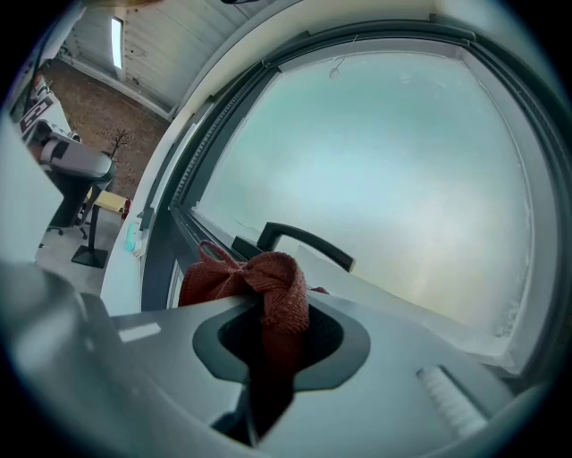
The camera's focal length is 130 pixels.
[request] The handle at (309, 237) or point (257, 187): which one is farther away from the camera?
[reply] Point (257, 187)
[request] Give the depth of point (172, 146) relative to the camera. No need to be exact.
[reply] Approximately 1.67 m
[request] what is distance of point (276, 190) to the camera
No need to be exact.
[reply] Approximately 0.24 m
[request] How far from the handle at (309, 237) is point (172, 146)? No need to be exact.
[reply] Approximately 2.76 m
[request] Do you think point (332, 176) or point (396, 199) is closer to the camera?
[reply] Point (396, 199)
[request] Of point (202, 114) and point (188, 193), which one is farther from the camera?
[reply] Point (202, 114)
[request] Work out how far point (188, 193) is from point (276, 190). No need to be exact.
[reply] Approximately 0.34 m
